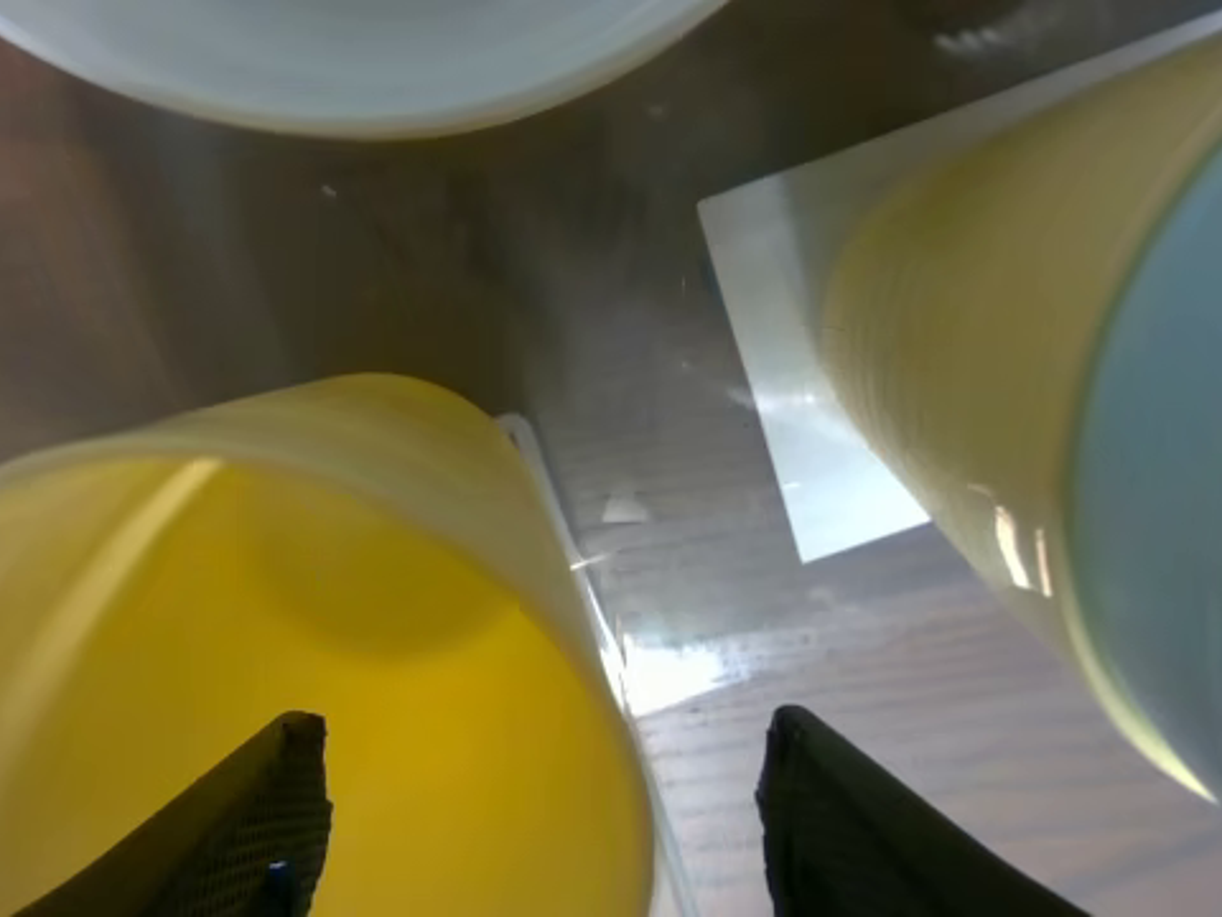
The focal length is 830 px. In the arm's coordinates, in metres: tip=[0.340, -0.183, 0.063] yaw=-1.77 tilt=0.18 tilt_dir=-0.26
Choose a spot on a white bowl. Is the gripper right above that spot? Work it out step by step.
White bowl: at (334, 67)
Going straight down, the gripper lands at: (516, 528)
Error right in the image ≈ -0.031 m
Error up in the image ≈ 0.083 m
Image right, in the arm's axes = (cos(yaw), sin(yaw)) = (cos(-1.77), sin(-1.77)) = (-0.198, -0.980)
Image up, in the arm's axes = (-sin(yaw), cos(yaw)) = (0.980, -0.198)
Move = error right * image right + error up * image up = -0.031 * (-0.198, -0.980) + 0.083 * (0.980, -0.198) = (0.087, 0.014) m
Target = tip + move = (0.340, -0.183) + (0.087, 0.014) = (0.427, -0.169) m
Length of the move = sqrt(0.087^2 + 0.014^2) = 0.088 m
Lined up (within 0.02 m)? 0.088 >= 0.02, so no
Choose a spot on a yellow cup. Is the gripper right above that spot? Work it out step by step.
Yellow cup: at (260, 559)
Going straight down, the gripper lands at: (516, 528)
Error right in the image ≈ -0.048 m
Error up in the image ≈ -0.004 m
Image right, in the arm's axes = (cos(yaw), sin(yaw)) = (cos(-1.77), sin(-1.77)) = (-0.198, -0.980)
Image up, in the arm's axes = (-sin(yaw), cos(yaw)) = (0.980, -0.198)
Move = error right * image right + error up * image up = -0.048 * (-0.198, -0.980) + (-0.004) * (0.980, -0.198) = (0.006, 0.048) m
Target = tip + move = (0.340, -0.183) + (0.006, 0.048) = (0.346, -0.135) m
Length of the move = sqrt(0.006^2 + 0.048^2) = 0.048 m
Lined up (within 0.02 m)? 0.048 >= 0.02, so no
